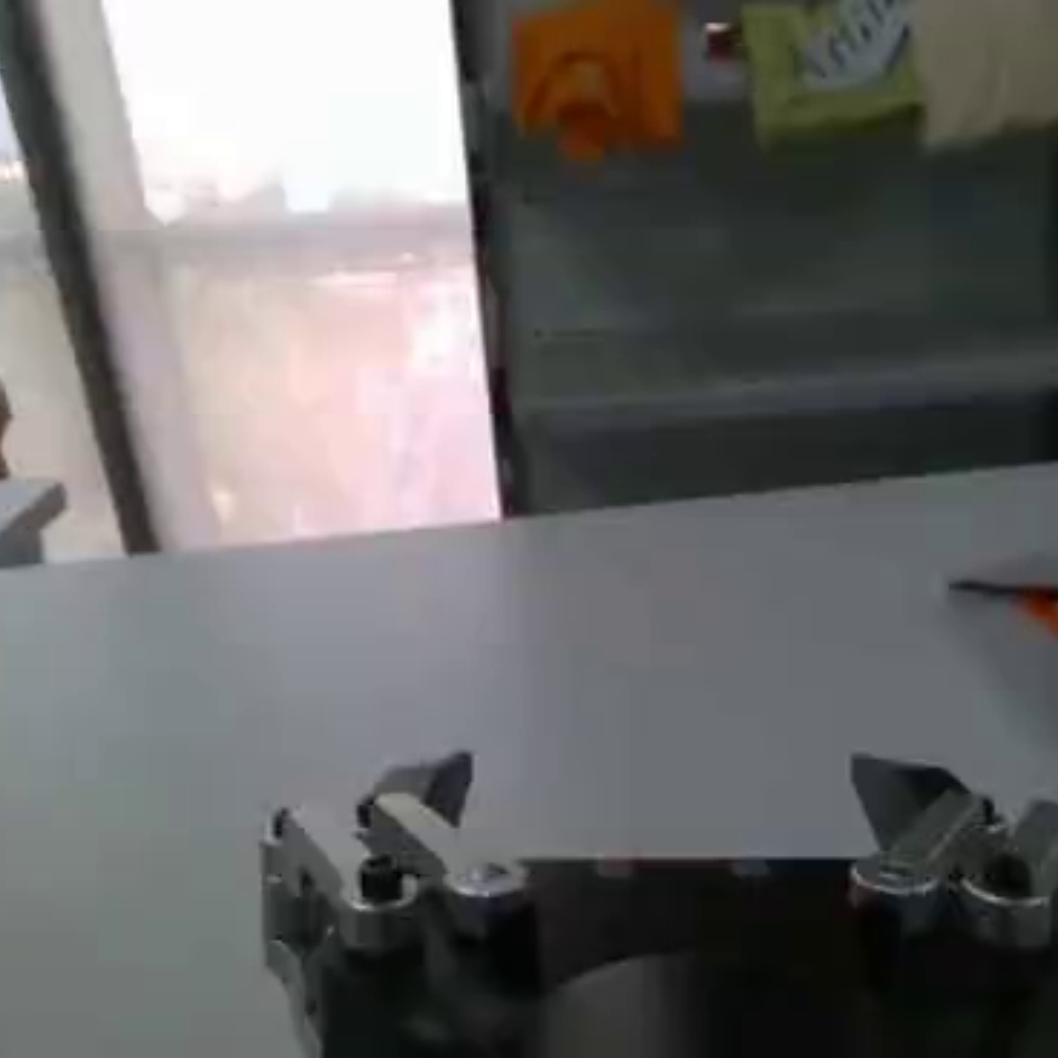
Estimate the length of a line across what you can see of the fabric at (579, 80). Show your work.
Actual size ≈ 17.8 cm
Opposite edges: (516, 80), (679, 80)
Apparent size = 679 - 516 = 163 px
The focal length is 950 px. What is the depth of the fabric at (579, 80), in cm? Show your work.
Depth = focal length * actual size / apparent size = 950 * 17.8 / 163 = 103.7 cm
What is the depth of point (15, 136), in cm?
152.2
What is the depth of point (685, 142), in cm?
141.3
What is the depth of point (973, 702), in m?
0.388
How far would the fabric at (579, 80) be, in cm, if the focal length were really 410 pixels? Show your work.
Depth = focal length * actual size / apparent size = 410 * 17.8 / 163 = 44.8 cm
